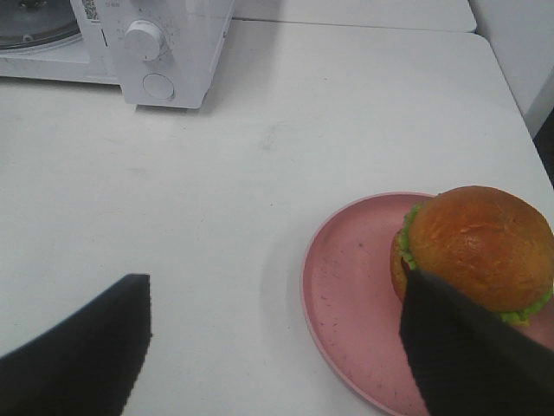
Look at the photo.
Prompt: Along the viewing direction, how far away is the burger @ (480, 247)? Measure in cm. No need to be exact. Just the number.
Response: 30

Prompt: Nearer to camera: the point at (467, 40), or the pink plate @ (346, 287)?
Response: pink plate @ (346, 287)

Prompt: Estimate how far from the lens the point at (76, 246) is. Measure in cm. No need to be exact. Just the number.
Response: 41

Prompt: Quick sanity check: the point at (421, 253) more than 20 cm out from the camera? Yes or no?
Response: yes

Prompt: Calculate the distance from the burger @ (480, 247) to the point at (234, 197). Measure in cm. No need to be exact. Just the number.
Response: 25

Prompt: Estimate depth: the point at (238, 185). Measure in cm. No need to be exact. Just the number.
Response: 47

Prompt: camera to the point at (444, 165) distance pls
Measure in cm. No need to be exact. Just the number.
Response: 49

